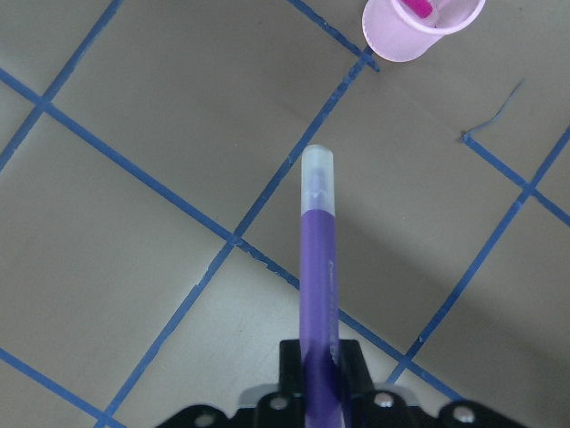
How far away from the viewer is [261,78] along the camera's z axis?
1.456 ft

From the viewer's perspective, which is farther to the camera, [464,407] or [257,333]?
[257,333]

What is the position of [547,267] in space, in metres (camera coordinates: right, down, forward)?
(0.302, 0.062, 0.482)

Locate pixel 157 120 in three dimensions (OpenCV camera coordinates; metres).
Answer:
(-0.133, -0.097, 0.441)

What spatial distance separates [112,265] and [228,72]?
238 mm

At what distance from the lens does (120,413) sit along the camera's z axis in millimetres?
467

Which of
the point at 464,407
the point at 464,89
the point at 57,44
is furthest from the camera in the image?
the point at 464,89

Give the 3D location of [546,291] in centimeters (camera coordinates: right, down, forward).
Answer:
(30.3, 9.0, 48.5)

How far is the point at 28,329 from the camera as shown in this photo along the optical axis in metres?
0.452

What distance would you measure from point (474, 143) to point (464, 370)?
26.0cm

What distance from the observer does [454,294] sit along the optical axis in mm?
478

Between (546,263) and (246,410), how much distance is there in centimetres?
47.8

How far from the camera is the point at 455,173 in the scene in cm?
46.6

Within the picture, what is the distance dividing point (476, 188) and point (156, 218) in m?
0.353

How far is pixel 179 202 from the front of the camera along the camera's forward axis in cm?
44.9

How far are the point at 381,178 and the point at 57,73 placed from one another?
1.167 ft

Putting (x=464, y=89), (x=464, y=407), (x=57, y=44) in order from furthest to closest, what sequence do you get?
(x=464, y=89) → (x=57, y=44) → (x=464, y=407)

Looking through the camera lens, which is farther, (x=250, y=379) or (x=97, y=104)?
(x=250, y=379)

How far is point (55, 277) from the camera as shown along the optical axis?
1.472ft

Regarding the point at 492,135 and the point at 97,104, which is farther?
the point at 492,135

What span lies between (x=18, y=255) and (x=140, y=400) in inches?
7.98

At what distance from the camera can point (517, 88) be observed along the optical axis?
0.463m

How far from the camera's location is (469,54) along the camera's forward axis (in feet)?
1.496
